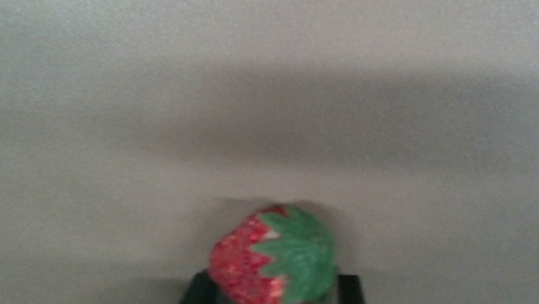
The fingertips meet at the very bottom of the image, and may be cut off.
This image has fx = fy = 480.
1. how far up or down should you move the gripper, in its own frame, to line up on the small red strawberry at pixel column 271, row 264? Use millimeters. A rough figure will do. Digits only. Use signs: + is up.
24
